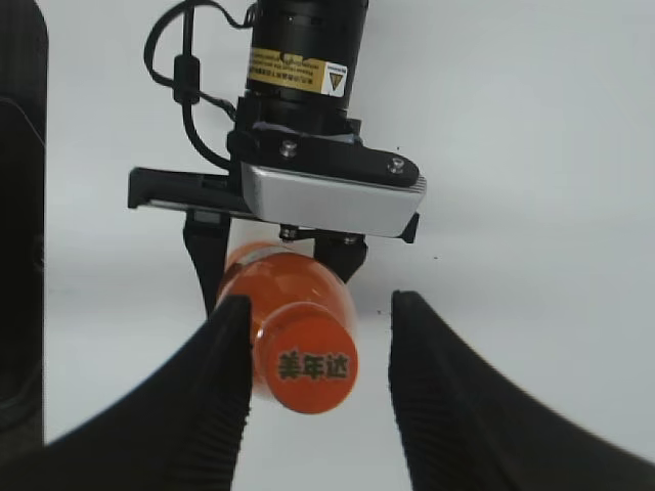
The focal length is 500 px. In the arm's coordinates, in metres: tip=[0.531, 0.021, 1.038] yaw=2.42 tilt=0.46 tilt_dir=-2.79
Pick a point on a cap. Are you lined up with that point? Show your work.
Cap: at (304, 369)
Where the gripper would land: (276, 288)
Offset right in the picture ≈ 0.003 m
Offset up in the picture ≈ -0.020 m
Picture right, in the arm's axes = (cos(yaw), sin(yaw)) = (cos(2.42), sin(2.42)) = (-0.751, 0.661)
Picture up, in the arm's axes = (-sin(yaw), cos(yaw)) = (-0.661, -0.751)
Move = offset right × picture right + offset up × picture up = 0.003 × (-0.751, 0.661) + (-0.020) × (-0.661, -0.751) = (0.011, 0.017) m
Target = tip + move = (0.531, 0.021) + (0.011, 0.017) = (0.542, 0.038) m
Distance to move = √(0.011² + 0.017²) = 0.02025 m
Lined up (within 0.02 m)? 0.02025 ≥ 0.02, so no
